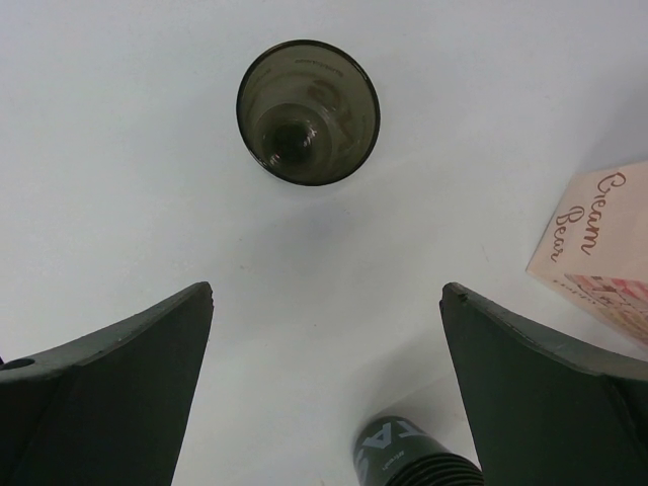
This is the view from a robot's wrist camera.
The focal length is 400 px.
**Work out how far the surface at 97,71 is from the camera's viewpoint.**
29.8 cm

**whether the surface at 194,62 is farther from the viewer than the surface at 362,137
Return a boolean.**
true

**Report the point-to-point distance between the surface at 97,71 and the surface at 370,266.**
26.5 cm

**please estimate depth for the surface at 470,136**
36.6 cm

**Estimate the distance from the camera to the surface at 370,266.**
34.8 cm

